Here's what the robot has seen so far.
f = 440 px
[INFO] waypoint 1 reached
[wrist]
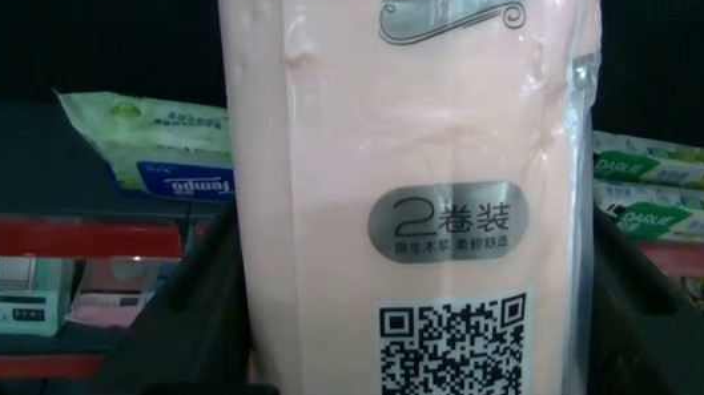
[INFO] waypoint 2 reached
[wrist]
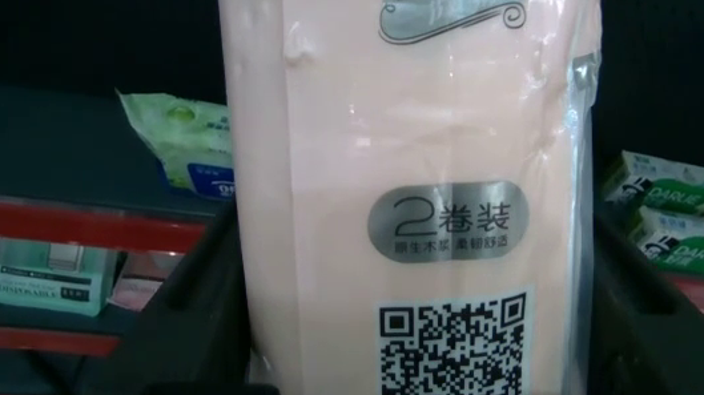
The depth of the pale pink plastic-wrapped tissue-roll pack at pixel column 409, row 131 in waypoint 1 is 2.8 inches.
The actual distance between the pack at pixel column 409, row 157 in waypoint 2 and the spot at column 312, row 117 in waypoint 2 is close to 0.7 inches.
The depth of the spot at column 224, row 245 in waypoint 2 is 3.8 inches.
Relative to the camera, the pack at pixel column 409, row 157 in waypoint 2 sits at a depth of 2.8 inches.
